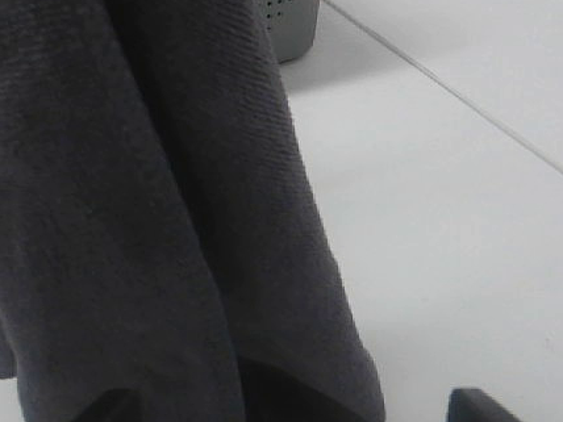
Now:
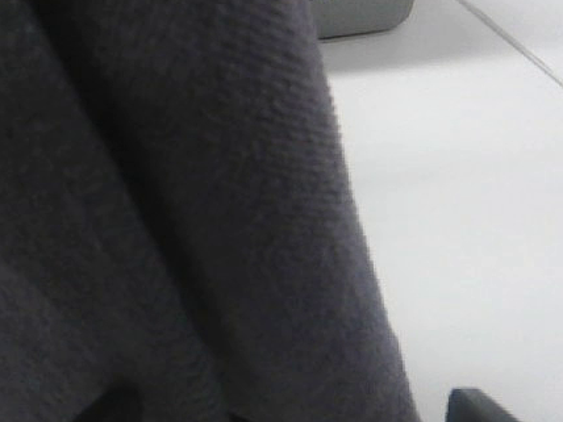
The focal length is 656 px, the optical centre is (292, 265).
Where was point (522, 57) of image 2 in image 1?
[413, 68]
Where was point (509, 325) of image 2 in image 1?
[411, 288]
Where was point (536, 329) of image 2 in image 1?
[432, 288]
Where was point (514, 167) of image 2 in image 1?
[410, 162]
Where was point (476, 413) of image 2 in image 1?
on the gripper
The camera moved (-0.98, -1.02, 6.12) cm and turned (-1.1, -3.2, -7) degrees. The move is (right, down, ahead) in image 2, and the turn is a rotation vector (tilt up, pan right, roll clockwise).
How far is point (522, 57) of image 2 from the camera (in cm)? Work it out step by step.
In image 1: (413, 68)
Lens distortion: small
With the camera's turn undone = (413, 68) rotated by (1.1, 3.2, 7) degrees = (477, 70)
Disparity in x = 477 - 522 = -45 px
Pixels from centre = 477 - 292 = 185 px
Depth = (focal length * move right - pixels from centre * move ahead) / disparity = (656 * (-0.98) - 185 * 6.12) / (-45) = (-642.88 - 1132.2) / (-45) = -1775.08 / (-45) = 39.4 cm
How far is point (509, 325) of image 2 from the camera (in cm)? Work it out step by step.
In image 1: (411, 288)
Lens distortion: small
With the camera's turn undone = (411, 288) rotated by (1.1, 3.2, 7) degrees = (446, 292)
Disparity in x = 446 - 509 = -63 px
Pixels from centre = 446 - 292 = 154 px
Depth = (focal length * move right - pixels from centre * move ahead) / disparity = (656 * (-0.98) - 154 * 6.12) / (-63) = (-642.88 - 942.48) / (-63) = -1585.36 / (-63) = 25.2 cm
